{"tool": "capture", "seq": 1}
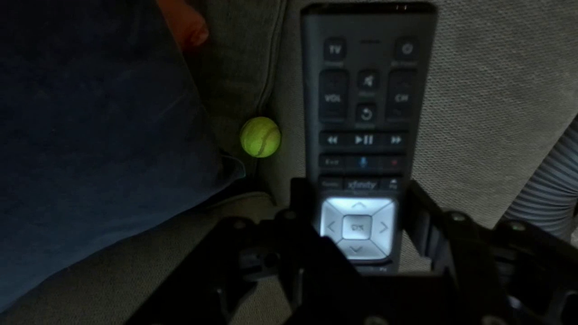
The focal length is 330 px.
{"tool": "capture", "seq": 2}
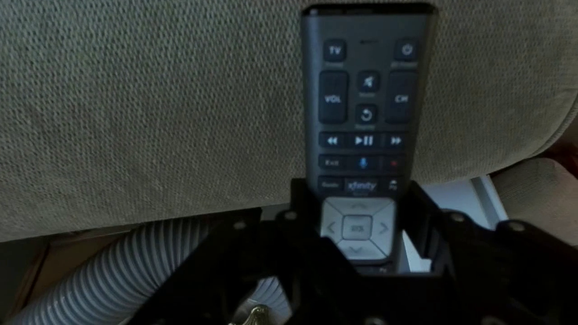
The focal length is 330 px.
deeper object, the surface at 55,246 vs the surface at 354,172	surface at 55,246
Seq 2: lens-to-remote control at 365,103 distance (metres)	0.127
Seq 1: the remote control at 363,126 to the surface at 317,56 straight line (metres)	0.033
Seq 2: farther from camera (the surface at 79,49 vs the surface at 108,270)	surface at 108,270
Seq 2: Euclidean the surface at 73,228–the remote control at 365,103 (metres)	0.261
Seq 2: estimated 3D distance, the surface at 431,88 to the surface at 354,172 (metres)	0.111
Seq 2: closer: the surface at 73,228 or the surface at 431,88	surface at 431,88
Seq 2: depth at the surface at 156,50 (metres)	0.183
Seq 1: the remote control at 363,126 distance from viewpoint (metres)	0.131
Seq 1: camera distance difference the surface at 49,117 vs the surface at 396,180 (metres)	0.066
